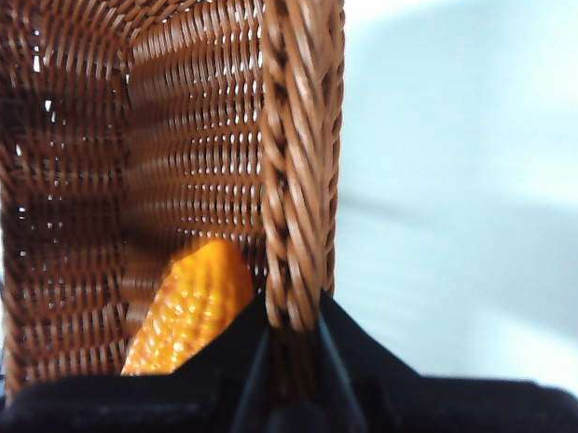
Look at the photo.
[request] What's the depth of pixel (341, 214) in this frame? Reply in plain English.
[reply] Maybe 322 mm.
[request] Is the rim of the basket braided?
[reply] Yes, the basket's rim has a braided, rope-like weave.
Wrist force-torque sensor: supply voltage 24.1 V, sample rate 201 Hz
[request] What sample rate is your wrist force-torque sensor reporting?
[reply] My wrist force-torque sensor is reporting a sample rate of 201 Hz.
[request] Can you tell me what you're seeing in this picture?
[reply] I see a brown woven basket on a pale surface, with a bumpy orange-yellow object that looks like corn inside it and dark gripper fingers at the bottom edge.
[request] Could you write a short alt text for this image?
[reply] A close-up from above of a brown wicker basket with a bumpy orange item inside, beside a pale surface.
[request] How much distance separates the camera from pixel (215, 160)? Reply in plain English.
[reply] Maybe 201 mm.
